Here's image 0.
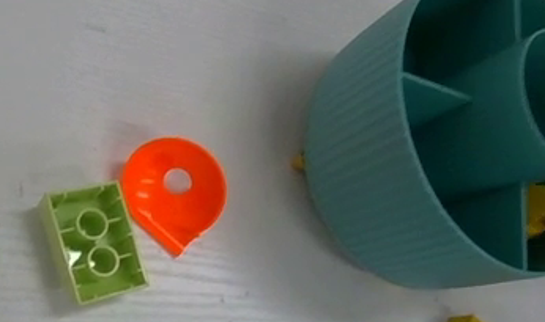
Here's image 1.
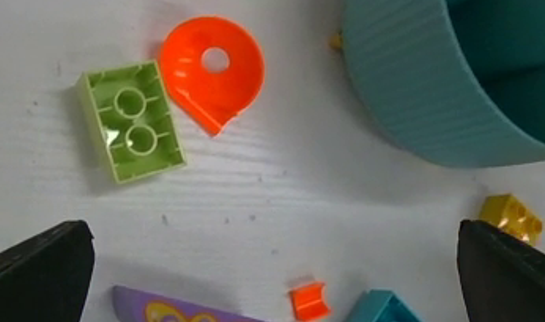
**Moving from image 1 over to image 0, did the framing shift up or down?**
up

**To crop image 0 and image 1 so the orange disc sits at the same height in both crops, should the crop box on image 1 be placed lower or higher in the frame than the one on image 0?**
higher

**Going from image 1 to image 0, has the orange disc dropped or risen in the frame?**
dropped

